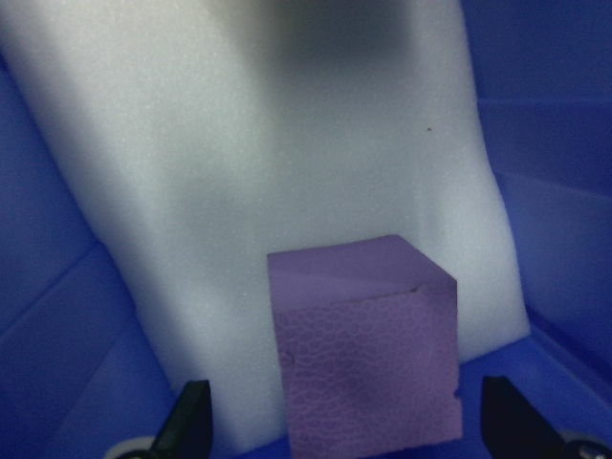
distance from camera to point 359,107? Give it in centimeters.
18.6 cm
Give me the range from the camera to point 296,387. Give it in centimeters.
15.4 cm
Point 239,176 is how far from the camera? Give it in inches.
7.4 in
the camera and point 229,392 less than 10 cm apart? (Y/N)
N
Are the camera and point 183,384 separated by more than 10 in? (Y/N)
N
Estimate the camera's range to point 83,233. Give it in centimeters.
17.5 cm
